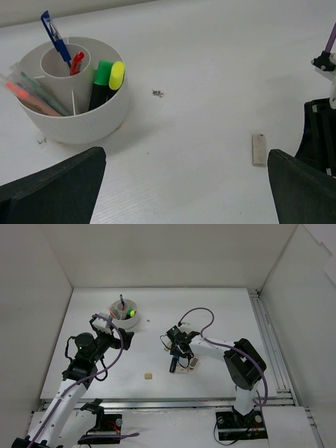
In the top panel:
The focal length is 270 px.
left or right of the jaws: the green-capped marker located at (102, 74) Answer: Hmm, left.
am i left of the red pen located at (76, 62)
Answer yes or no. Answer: No
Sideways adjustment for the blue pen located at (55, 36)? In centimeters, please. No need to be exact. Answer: Estimate: 18 cm left.
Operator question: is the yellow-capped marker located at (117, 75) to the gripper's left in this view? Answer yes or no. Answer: Yes
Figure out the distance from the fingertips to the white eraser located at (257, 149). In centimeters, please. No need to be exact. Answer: 30 cm, roughly.
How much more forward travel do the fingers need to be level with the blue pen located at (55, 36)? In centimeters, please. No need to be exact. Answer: 22 cm or so.
